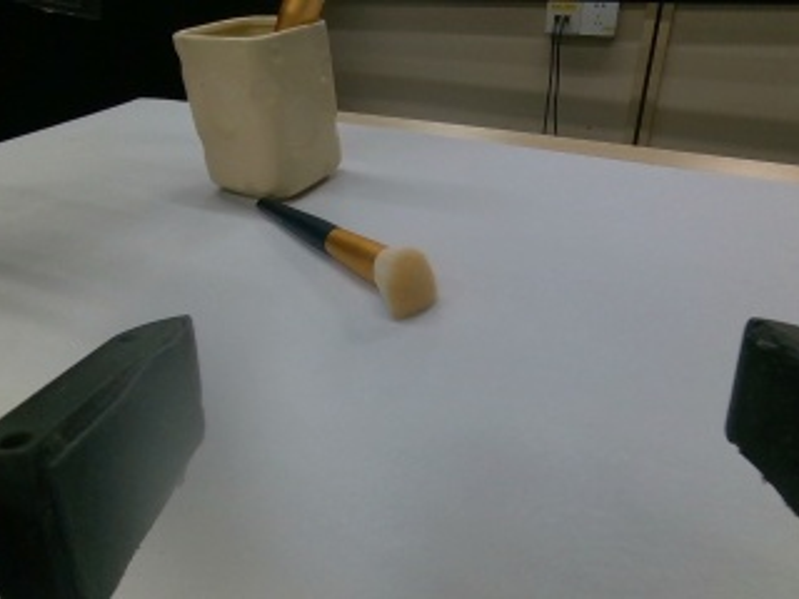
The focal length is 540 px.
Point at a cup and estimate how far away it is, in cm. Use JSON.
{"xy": [258, 68], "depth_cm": 32.9}
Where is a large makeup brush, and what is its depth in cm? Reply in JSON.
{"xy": [393, 268], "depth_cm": 26.2}
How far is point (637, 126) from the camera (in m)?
1.42
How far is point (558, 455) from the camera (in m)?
0.19
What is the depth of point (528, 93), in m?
1.48
